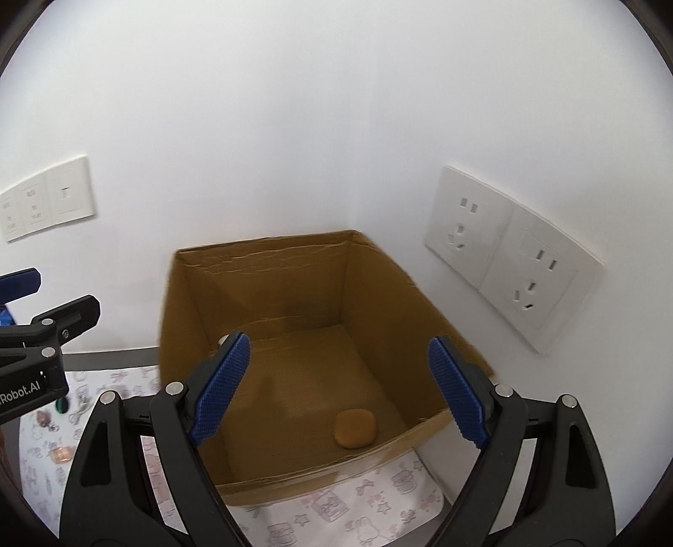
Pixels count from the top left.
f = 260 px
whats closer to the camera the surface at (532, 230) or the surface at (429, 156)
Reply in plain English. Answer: Looking at the surface at (532, 230) and the surface at (429, 156), what sits nearer the lens is the surface at (532, 230).
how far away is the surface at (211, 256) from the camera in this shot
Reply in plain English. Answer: The image puts the surface at (211, 256) at a depth of 32.9 centimetres.
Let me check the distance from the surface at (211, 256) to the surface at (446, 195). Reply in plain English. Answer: The Euclidean distance from the surface at (211, 256) to the surface at (446, 195) measures 30.1 centimetres.
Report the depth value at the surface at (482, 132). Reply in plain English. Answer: The image puts the surface at (482, 132) at a depth of 17.4 centimetres.
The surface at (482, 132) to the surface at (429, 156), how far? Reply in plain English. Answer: The distance of the surface at (482, 132) from the surface at (429, 156) is about 7.0 centimetres.
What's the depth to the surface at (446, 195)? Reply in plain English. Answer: Seen from the camera, the surface at (446, 195) lies at a depth of 22.5 centimetres.
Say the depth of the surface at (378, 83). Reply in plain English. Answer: From where the picture was taken, the surface at (378, 83) is about 28.2 centimetres away.
